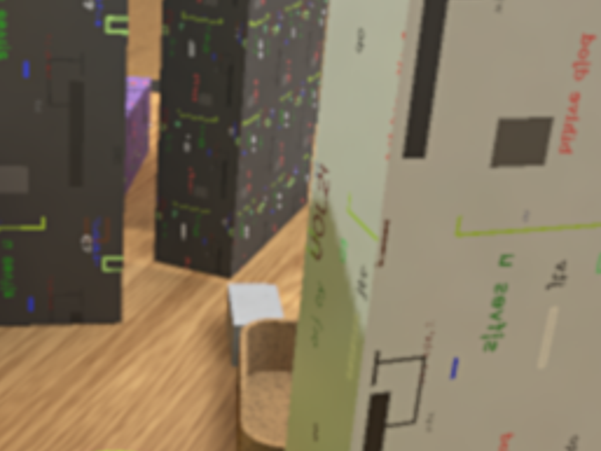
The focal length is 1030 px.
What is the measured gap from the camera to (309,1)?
74.1cm

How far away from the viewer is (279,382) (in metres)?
0.584

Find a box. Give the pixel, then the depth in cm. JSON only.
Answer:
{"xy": [564, 192], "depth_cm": 35.7}

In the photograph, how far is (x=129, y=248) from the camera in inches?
29.03

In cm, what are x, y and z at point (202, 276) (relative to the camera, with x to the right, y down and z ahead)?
(-6.7, 3.5, 70.6)

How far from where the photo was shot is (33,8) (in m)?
0.549

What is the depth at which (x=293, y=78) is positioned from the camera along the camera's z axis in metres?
0.742

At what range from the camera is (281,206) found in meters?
0.780

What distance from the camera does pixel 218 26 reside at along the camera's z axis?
643mm

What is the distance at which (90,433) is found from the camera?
0.527 metres
